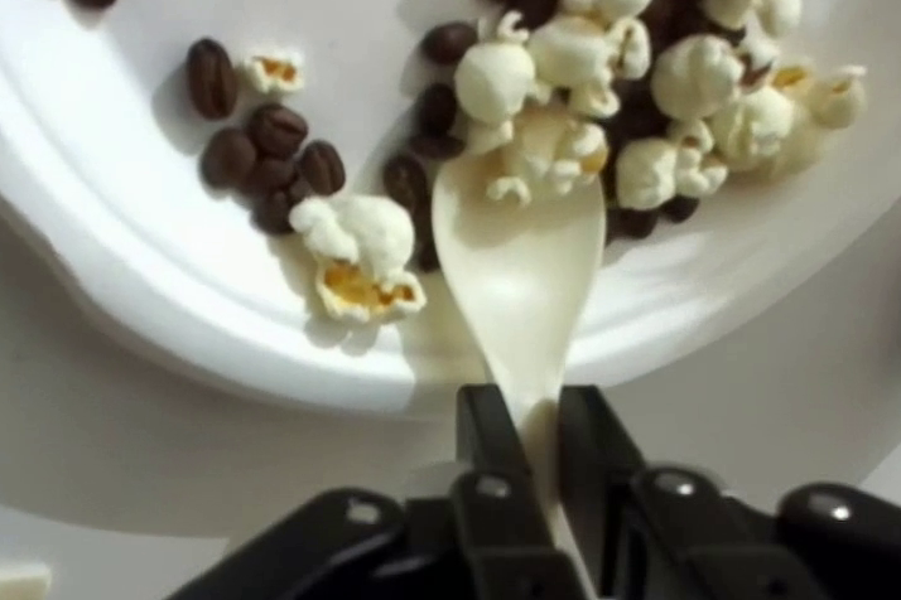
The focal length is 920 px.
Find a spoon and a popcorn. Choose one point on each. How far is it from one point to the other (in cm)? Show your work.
Spoon: pixel (523, 252), depth: about 18.1 cm
Popcorn: pixel (355, 227), depth: about 17.1 cm
Gap in the image plane: about 3.3 cm
Depth gap = 18.1 - 17.1 = 1.0 cm
Straight-line distance = sqrt(gap in the image plane^2 + depth gap^2) = sqrt(3.3^2 + 1.0^2) = 3.4 cm
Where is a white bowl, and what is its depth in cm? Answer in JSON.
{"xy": [35, 85], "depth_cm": 14.1}
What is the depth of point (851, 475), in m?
0.285
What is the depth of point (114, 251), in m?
0.150
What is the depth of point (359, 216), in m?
0.170
